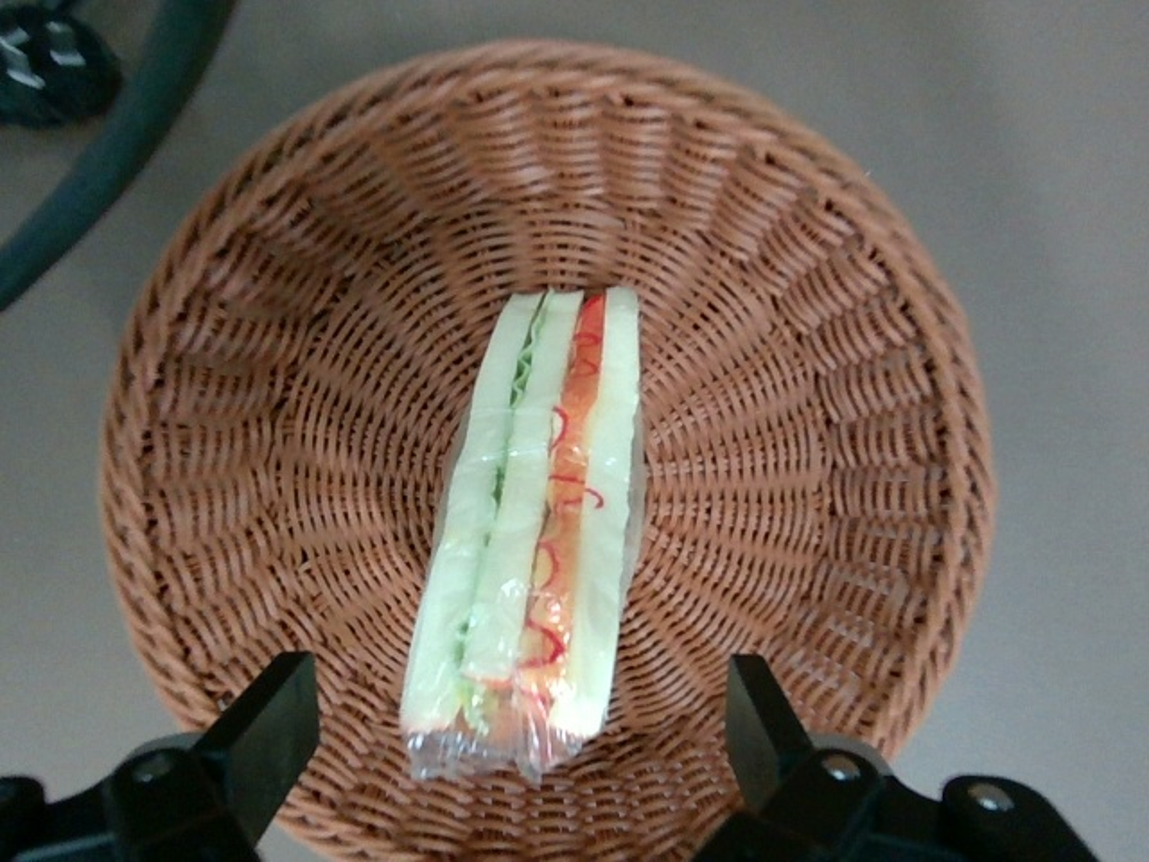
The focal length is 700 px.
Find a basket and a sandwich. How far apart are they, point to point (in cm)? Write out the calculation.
Basket: at (270, 413), depth ≈ 26.4 cm
Sandwich: at (539, 521), depth ≈ 18.2 cm
Offset in the image plane ≈ 11.2 cm
Depth offset = 26.4 − 18.2 = 8.2 cm
Total distance = √(offset in the image plane² + depth offset²) = √(11.2² + 8.2²) = 13.9 cm
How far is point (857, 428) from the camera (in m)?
0.256
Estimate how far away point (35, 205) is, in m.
0.266
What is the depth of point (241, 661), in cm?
25.1
